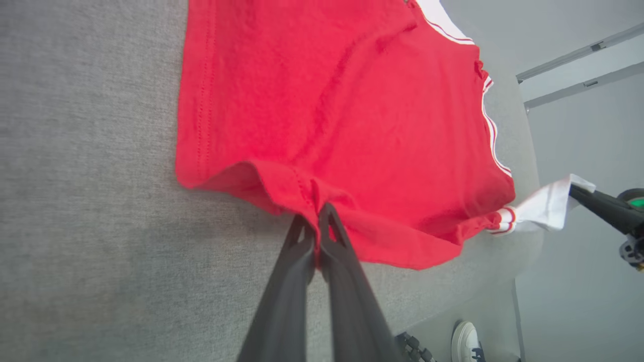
| pixel <431, 148> depth value (meters) | 0.263 |
| depth reading for pixel <194, 222> (meters) | 0.143 |
| pixel <339, 122> depth (meters) | 0.196 |
| camera-nearest of pixel <144, 72> and pixel <517, 194> | pixel <144, 72> |
| pixel <517, 194> / pixel <144, 172> distance (meters) | 0.537 |
